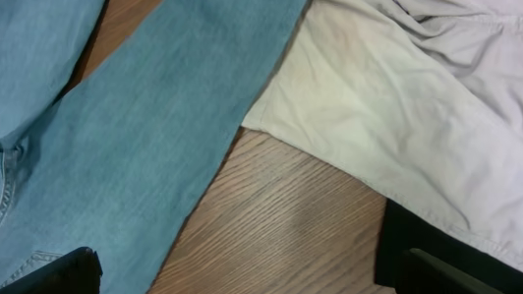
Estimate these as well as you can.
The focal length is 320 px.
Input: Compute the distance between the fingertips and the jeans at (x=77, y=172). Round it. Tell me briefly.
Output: Something like 37 cm.
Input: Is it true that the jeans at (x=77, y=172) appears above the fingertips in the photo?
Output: Yes.
